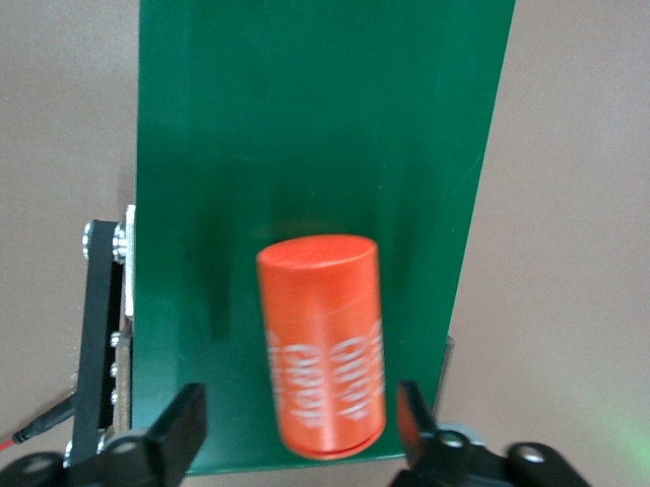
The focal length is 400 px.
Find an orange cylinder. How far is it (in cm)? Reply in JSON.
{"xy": [325, 345], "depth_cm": 14.7}
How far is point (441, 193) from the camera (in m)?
0.180
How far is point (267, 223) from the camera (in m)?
0.166
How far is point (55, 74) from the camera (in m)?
0.194
